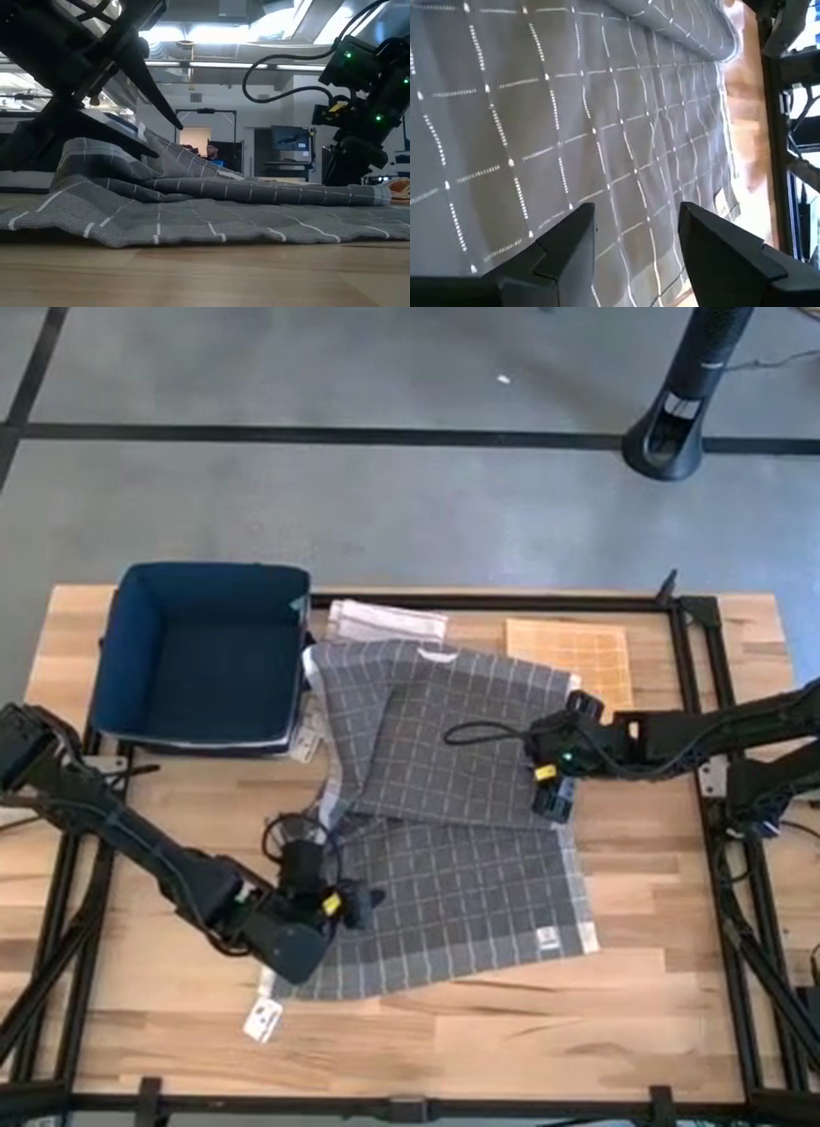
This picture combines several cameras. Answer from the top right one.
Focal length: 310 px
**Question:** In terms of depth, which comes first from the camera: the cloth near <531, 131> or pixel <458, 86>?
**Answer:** Pixel <458, 86>

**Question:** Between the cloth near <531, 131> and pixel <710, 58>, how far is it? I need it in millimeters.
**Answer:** 252 mm

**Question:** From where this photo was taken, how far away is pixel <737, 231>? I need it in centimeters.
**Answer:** 7.9 cm

